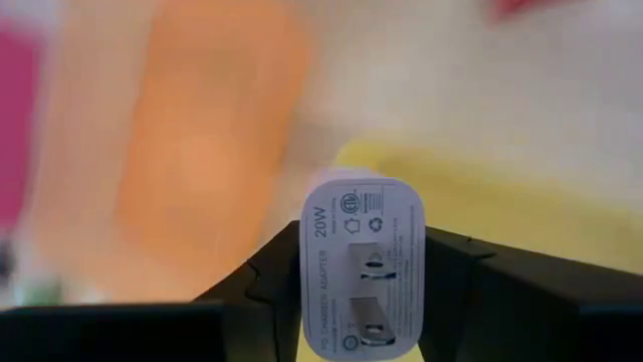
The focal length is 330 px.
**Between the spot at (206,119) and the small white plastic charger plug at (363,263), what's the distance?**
About 0.25 metres

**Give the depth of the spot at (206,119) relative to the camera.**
About 0.28 metres

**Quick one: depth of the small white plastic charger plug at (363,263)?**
About 0.07 metres

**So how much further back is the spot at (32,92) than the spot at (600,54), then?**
About 0.18 metres

